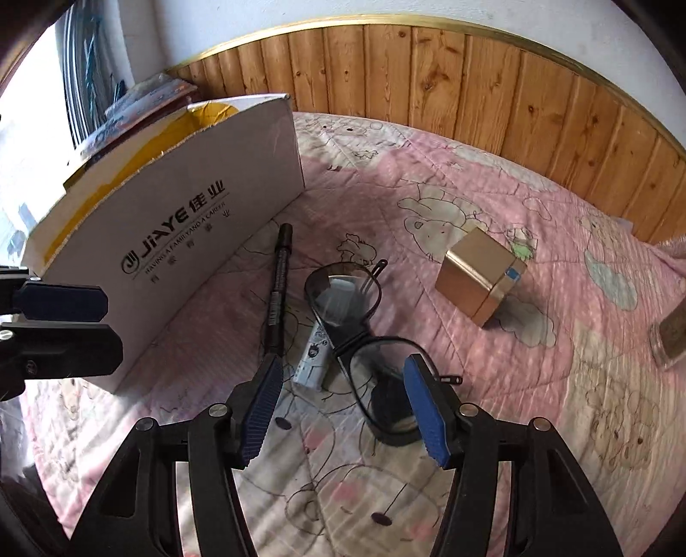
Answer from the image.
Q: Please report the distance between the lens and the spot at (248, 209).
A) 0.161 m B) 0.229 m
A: B
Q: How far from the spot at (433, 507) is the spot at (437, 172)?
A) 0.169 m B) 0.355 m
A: B
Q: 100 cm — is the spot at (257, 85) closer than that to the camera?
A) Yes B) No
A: A
